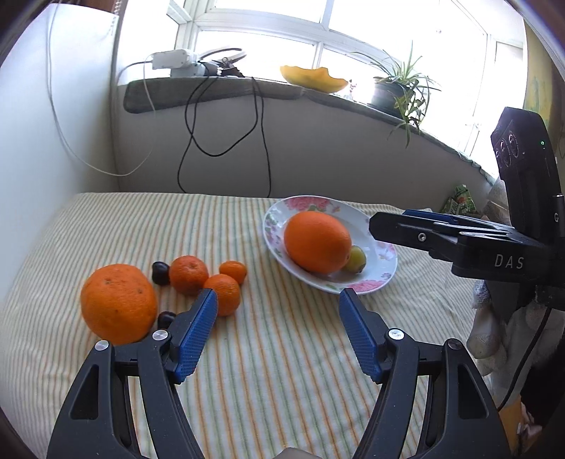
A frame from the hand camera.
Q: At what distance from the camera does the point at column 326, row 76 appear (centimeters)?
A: ~39.4 cm.
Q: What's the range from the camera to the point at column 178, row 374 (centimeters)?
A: ~6.2 cm.
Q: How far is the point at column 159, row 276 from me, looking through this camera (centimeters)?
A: ~19.2 cm.
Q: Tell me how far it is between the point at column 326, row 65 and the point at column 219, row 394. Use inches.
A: ~56.4 in.
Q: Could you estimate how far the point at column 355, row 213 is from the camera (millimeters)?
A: ~320 mm.
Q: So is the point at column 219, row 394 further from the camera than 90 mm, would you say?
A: Yes.
